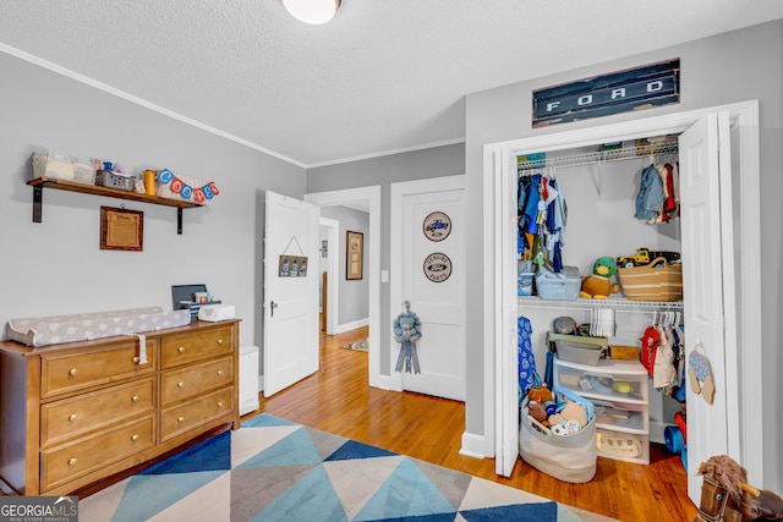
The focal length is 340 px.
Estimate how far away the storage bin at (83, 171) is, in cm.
209.0
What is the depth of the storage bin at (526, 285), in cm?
271.5
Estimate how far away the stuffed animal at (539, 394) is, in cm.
242.2
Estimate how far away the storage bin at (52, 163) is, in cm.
196.9
